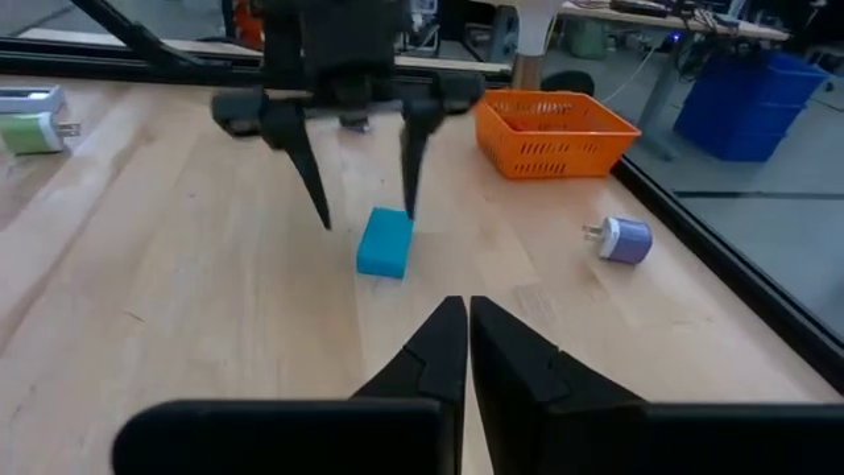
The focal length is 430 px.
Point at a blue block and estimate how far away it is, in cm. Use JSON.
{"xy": [385, 243], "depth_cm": 31.1}
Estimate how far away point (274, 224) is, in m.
0.336
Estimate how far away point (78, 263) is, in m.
0.278
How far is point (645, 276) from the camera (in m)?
0.343
